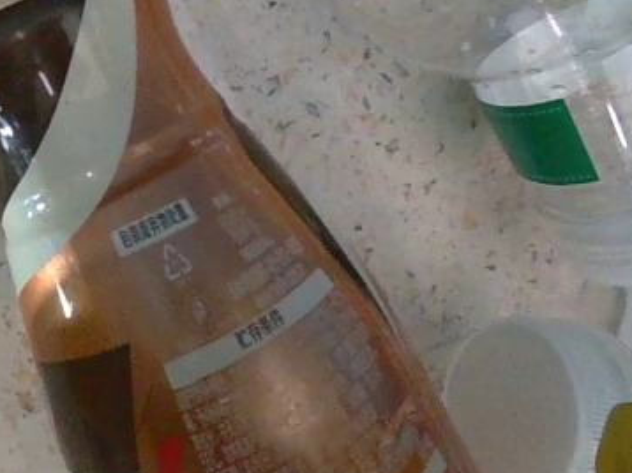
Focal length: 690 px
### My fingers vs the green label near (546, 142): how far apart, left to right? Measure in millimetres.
right by 53mm

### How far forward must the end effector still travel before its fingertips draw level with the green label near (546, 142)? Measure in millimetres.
around 50mm

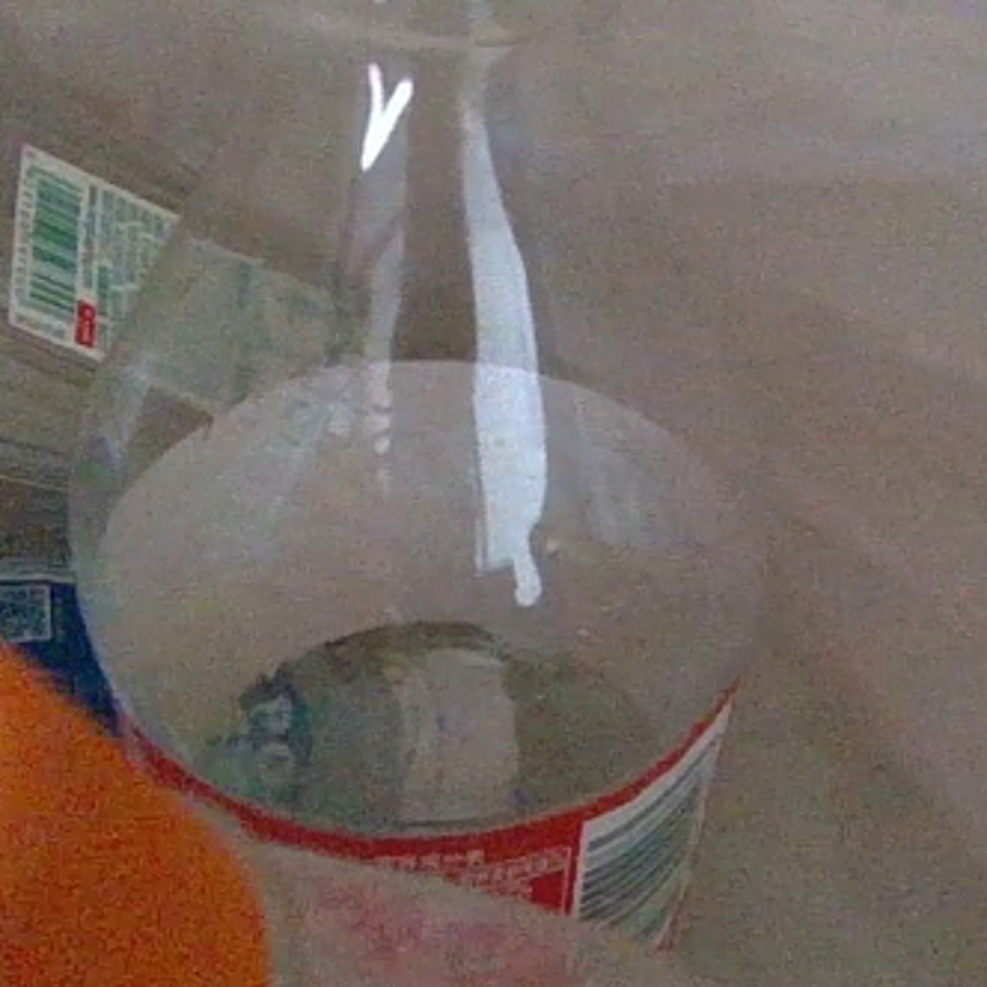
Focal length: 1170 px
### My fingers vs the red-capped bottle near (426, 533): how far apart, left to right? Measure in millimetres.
left by 13mm

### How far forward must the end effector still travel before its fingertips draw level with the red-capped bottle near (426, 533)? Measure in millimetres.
around 8mm

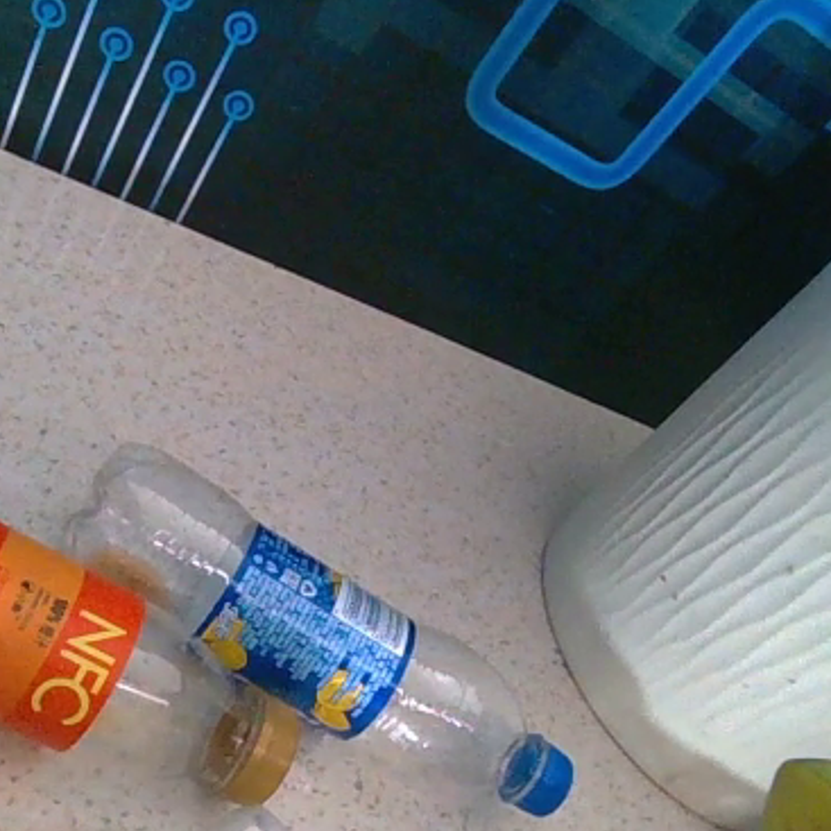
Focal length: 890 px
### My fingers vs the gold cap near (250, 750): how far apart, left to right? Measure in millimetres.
left by 27mm

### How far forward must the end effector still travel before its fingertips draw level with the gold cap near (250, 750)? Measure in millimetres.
around 162mm

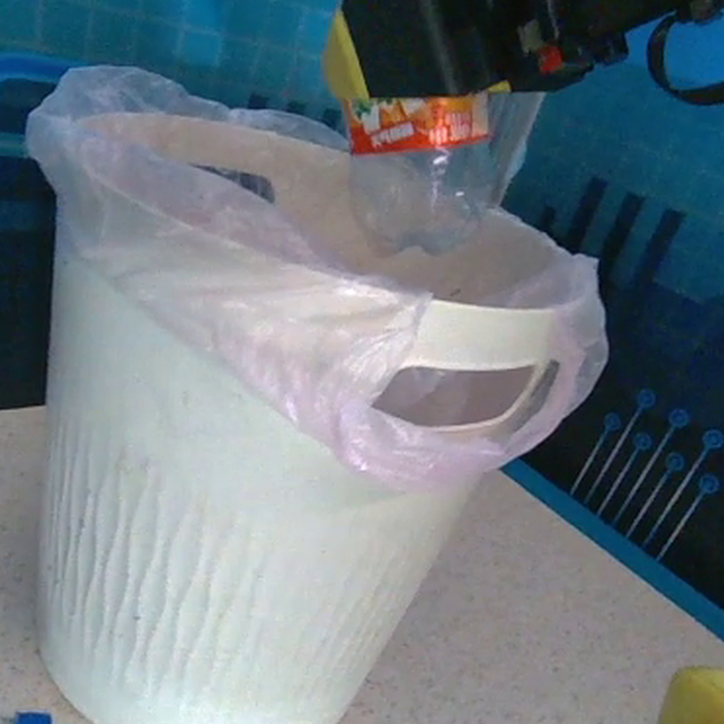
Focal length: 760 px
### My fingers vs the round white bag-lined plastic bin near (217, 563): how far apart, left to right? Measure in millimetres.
left by 29mm

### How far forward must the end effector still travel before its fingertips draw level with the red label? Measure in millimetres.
around 250mm

